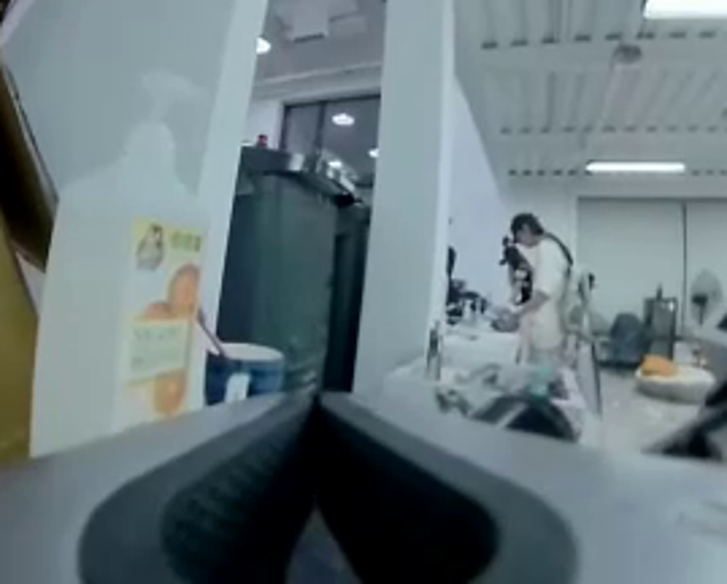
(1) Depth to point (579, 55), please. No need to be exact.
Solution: Point (579, 55) sits about 267 cm away.
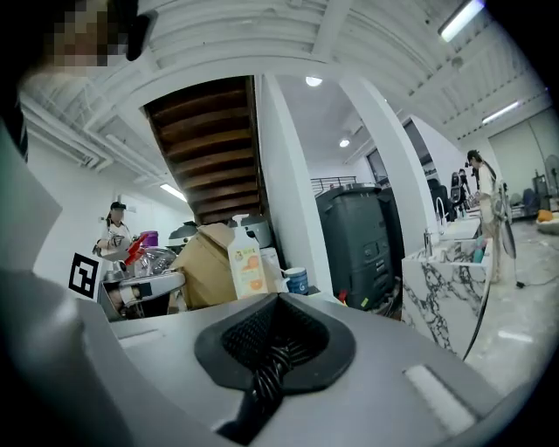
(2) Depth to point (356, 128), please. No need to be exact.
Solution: Point (356, 128) sits about 428 cm away.
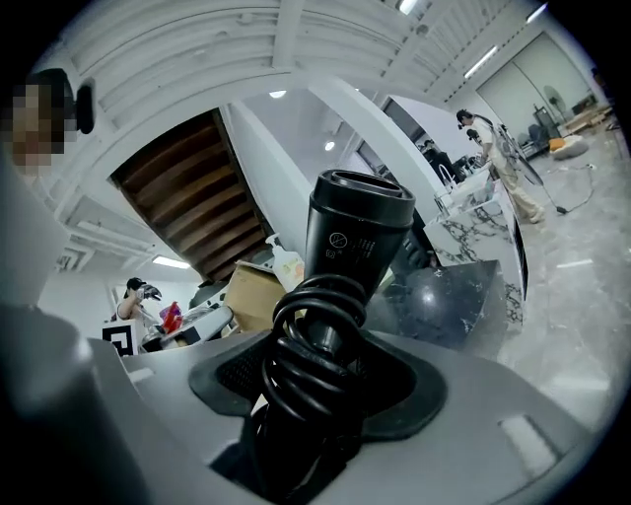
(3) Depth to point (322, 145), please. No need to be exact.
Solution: Point (322, 145) sits about 518 cm away.
